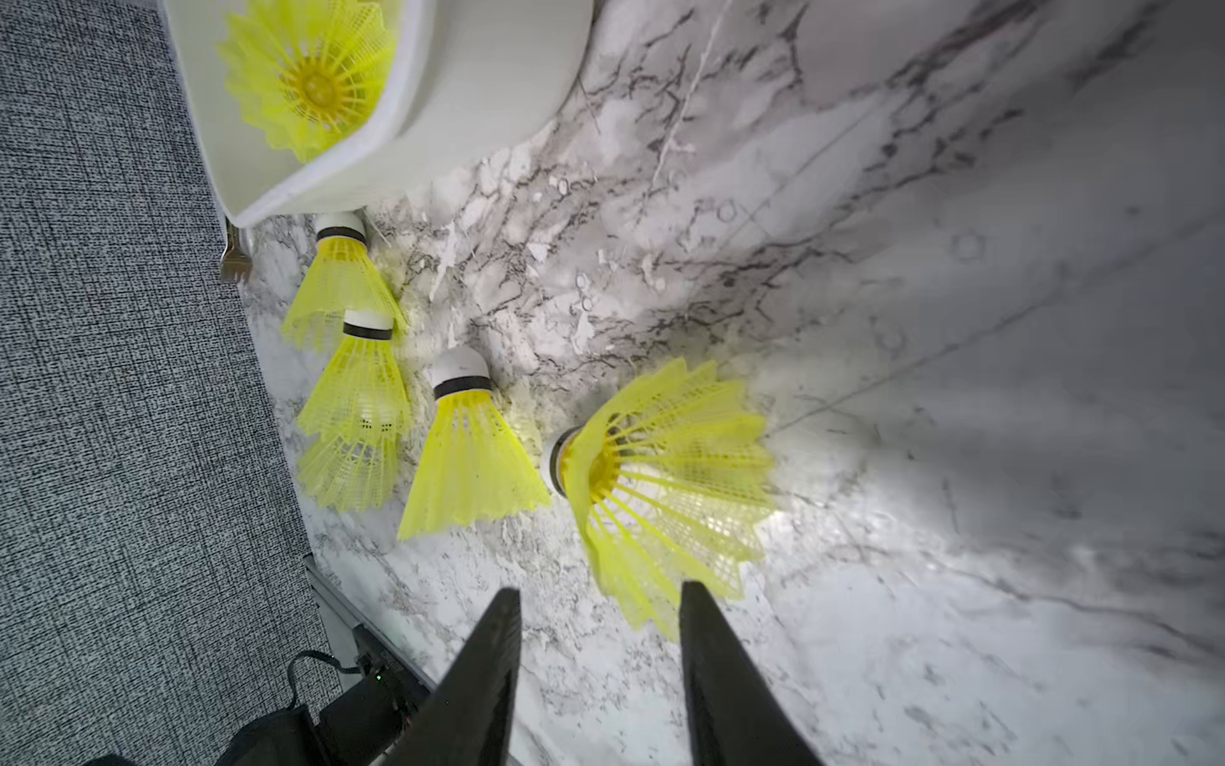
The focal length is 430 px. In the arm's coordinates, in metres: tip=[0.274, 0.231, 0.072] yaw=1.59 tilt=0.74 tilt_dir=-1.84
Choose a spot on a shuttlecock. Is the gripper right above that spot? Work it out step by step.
Shuttlecock: at (478, 480)
Spot straight below the gripper: (719, 504)
Offset right in the picture ≈ -0.090 m
Offset up in the picture ≈ -0.013 m (as if seen from straight overhead; perspective puts the point's pixel above the landing spot)
Picture right, in the arm's axes = (cos(yaw), sin(yaw)) = (cos(1.59), sin(1.59)) = (-0.019, 1.000)
Picture up, in the arm's axes = (-sin(yaw), cos(yaw)) = (-1.000, -0.019)
Move = offset right · picture right + offset up · picture up = -0.090 · (-0.019, 1.000) + (-0.013) · (-1.000, -0.019) = (0.015, -0.090) m
Target = tip + move = (0.274, 0.231) + (0.015, -0.090) = (0.289, 0.141) m
Distance to move = √(0.015² + (-0.090)²) = 0.091 m
Lined up (within 0.02 m)? 0.091 ≥ 0.02, so no
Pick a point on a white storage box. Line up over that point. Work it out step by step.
White storage box: at (487, 62)
Spot straight below the gripper: (719, 504)
Offset right in the picture ≈ -0.051 m
Offset up in the picture ≈ 0.116 m
Picture right, in the arm's axes = (cos(yaw), sin(yaw)) = (cos(1.59), sin(1.59)) = (-0.019, 1.000)
Picture up, in the arm's axes = (-sin(yaw), cos(yaw)) = (-1.000, -0.019)
Move = offset right · picture right + offset up · picture up = -0.051 · (-0.019, 1.000) + 0.116 · (-1.000, -0.019) = (-0.115, -0.053) m
Target = tip + move = (0.274, 0.231) + (-0.115, -0.053) = (0.159, 0.178) m
Distance to move = √((-0.115)² + (-0.053)²) = 0.127 m
Lined up to begin with (within 0.02 m)? 0.127 ≥ 0.02, so no
